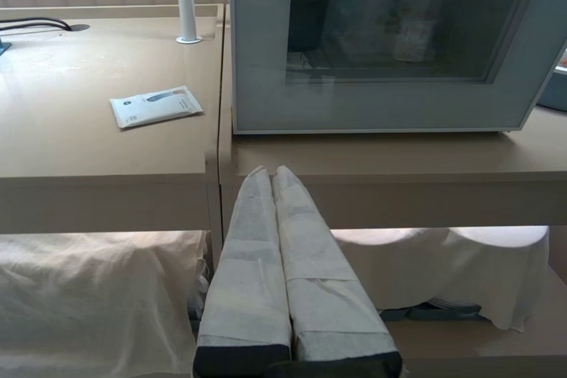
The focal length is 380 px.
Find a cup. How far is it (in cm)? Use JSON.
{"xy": [411, 34], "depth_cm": 41.6}
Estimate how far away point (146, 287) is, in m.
0.738
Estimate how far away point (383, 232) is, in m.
0.716
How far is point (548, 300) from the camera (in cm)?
88.6
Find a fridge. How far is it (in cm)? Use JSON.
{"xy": [377, 110], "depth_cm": 47.3}
